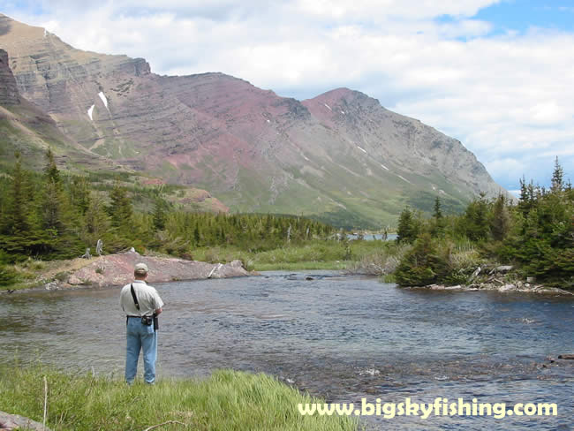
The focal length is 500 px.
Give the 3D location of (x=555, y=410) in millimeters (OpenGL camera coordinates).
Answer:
(5513, -3992, -10336)

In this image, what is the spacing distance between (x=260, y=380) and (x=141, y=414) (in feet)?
11.1

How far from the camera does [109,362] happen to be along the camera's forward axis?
1529 centimetres

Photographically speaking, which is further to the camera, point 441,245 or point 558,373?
point 441,245

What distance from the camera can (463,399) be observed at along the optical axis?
11.2 meters

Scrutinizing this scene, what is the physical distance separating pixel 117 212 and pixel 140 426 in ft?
177

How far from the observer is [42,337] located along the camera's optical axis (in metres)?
19.6

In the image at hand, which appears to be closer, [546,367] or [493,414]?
[493,414]

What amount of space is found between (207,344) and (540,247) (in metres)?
25.1

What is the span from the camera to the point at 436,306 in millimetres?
28156

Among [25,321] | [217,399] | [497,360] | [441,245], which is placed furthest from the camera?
[441,245]

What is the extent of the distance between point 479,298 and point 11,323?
2558cm

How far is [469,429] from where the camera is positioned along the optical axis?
31.1ft

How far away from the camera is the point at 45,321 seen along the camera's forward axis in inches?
944

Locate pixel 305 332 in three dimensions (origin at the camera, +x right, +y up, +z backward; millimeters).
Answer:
(781, -4816, -20750)

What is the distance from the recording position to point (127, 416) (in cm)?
805

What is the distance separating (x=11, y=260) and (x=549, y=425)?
4352 centimetres

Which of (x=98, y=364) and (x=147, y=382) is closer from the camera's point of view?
(x=147, y=382)

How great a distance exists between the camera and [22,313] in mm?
26250

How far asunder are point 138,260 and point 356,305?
26008mm

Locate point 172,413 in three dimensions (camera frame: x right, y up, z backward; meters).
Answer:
(-1.88, -3.26, -8.28)

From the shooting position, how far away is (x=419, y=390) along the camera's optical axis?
1198 cm

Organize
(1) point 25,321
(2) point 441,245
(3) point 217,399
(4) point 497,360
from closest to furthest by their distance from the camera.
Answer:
(3) point 217,399, (4) point 497,360, (1) point 25,321, (2) point 441,245
